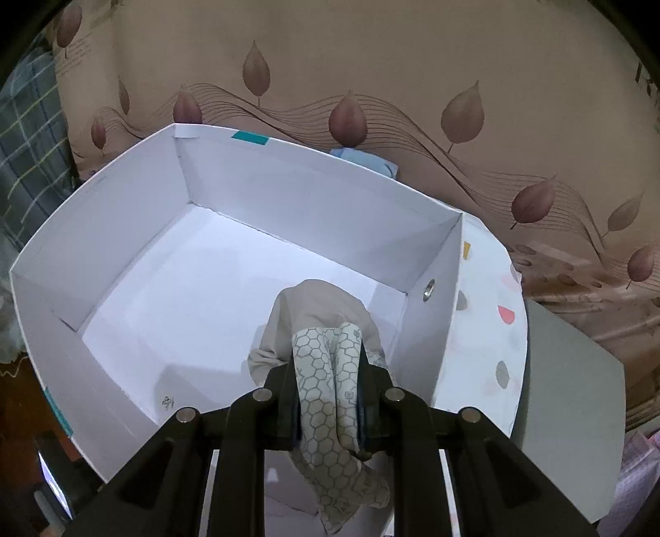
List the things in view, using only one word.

box, cloth, gripper, sheet

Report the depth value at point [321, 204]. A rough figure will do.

22 cm.

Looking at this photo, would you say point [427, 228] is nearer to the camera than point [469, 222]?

Yep.

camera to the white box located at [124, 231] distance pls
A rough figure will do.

20 cm.

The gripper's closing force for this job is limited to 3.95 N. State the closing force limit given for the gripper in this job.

The gripper's closing force limit is 3.95 N.

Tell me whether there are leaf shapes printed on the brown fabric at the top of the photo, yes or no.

Yes, there are leaf shapes.

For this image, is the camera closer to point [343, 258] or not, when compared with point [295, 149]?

Nope.

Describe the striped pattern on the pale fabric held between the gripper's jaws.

The fabric in the jaws has a hexagon pattern, not stripes.

